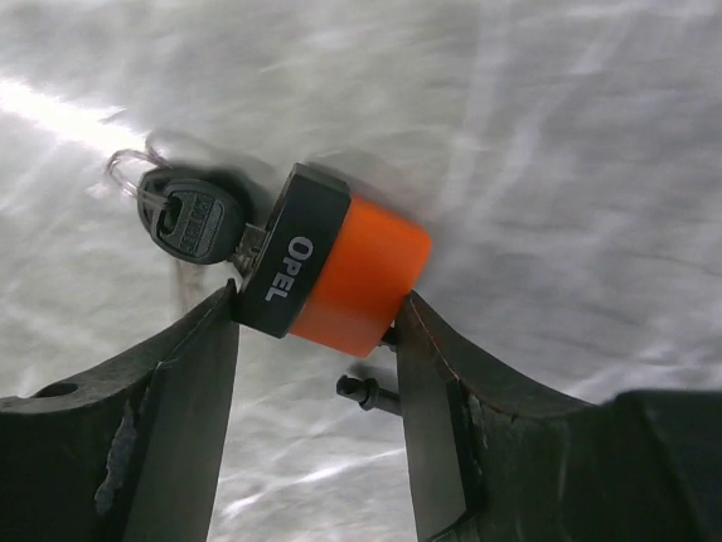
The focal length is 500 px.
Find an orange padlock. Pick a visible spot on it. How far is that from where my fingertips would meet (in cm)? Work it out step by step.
Where the fingertips would meet: pixel (315, 300), depth ≈ 14.9 cm
Orange padlock: pixel (357, 280), depth ≈ 13.5 cm
Ahead = object depth - fingertip depth = 13.5 - 14.9 = -1.4 cm
Right of the fingertips ≈ 1.2 cm
Down from the fingertips ≈ -0.7 cm
Distance = √(ahead² + right² + down²) = √((-1.4)² + 1.2² + (-0.7)²) = 2.0 cm
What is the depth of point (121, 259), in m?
0.157
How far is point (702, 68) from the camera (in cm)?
12.2
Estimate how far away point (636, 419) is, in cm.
3.2
